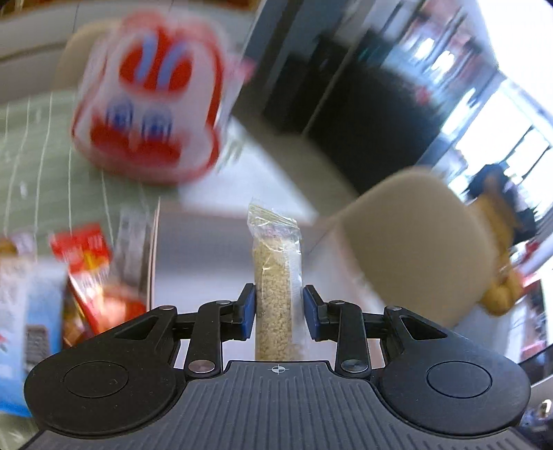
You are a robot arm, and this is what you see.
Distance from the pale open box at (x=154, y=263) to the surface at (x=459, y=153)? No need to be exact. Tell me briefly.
Estimated: 4479 mm.

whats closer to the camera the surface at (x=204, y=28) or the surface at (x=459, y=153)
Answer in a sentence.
I'd say the surface at (x=204, y=28).

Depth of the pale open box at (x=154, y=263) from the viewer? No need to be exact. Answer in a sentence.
I'd estimate 179 mm.

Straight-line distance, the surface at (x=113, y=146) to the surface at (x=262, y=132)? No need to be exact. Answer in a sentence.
That's roughly 2030 mm.

